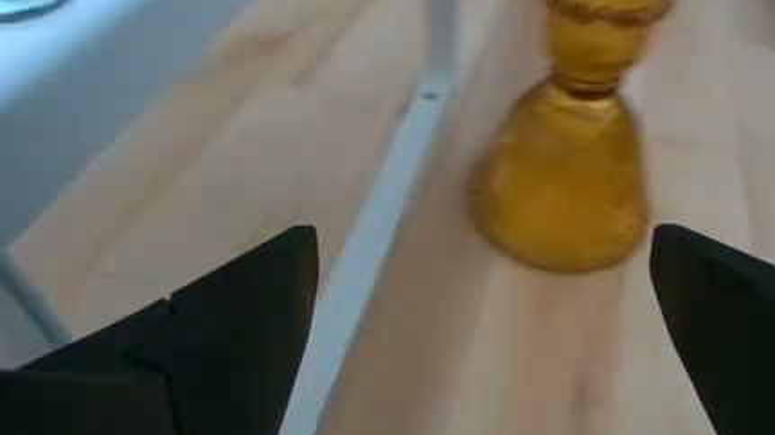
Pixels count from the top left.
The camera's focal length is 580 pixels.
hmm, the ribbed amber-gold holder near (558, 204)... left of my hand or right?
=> Right, no doubt.
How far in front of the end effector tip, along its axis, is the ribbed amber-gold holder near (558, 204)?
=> Looks like 3.4 in.
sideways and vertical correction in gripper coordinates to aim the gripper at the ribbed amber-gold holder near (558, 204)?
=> It's 1.2 in right and 1.1 in down in the gripper's frame.
